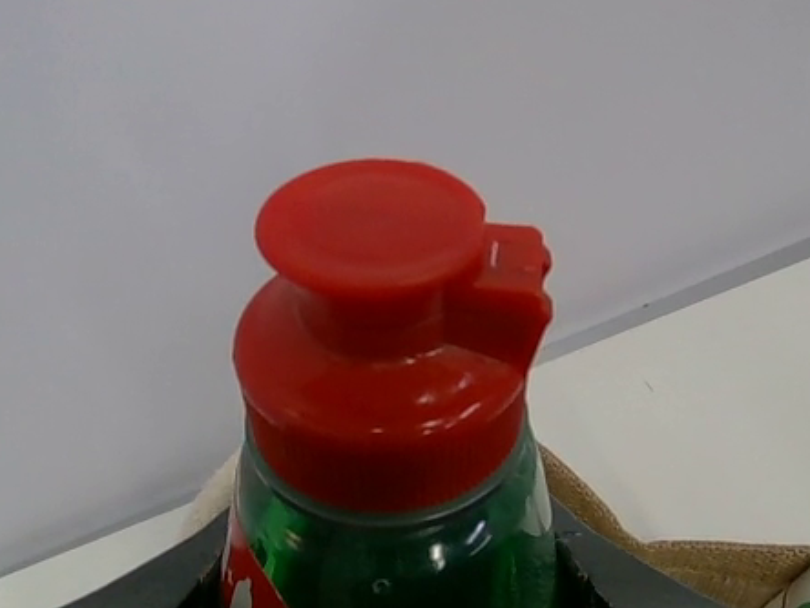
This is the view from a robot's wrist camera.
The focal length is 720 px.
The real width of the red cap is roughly 3.4 centimetres.
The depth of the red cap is 7.8 centimetres.
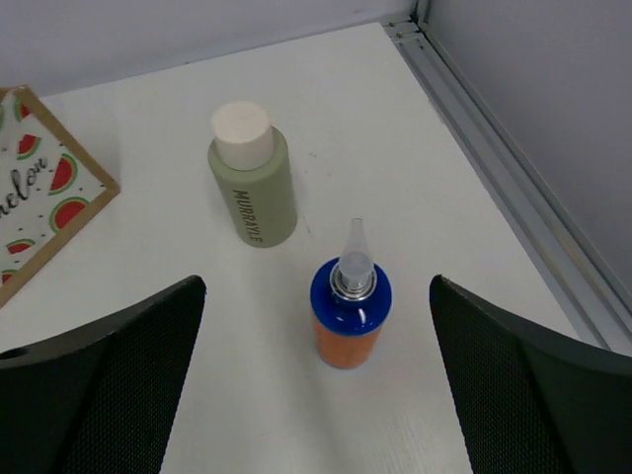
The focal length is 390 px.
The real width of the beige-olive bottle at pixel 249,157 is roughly 6.2 centimetres.
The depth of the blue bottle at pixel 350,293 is 22.7 centimetres.
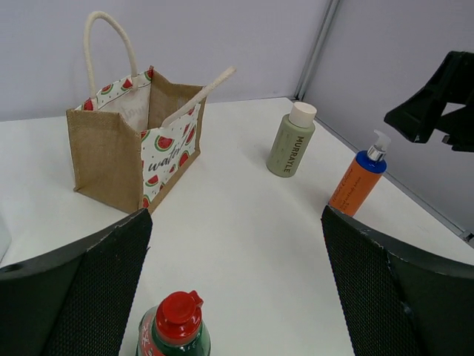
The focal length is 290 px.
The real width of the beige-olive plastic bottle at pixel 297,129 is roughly 6.4 centimetres.
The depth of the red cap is 17.8 centimetres.
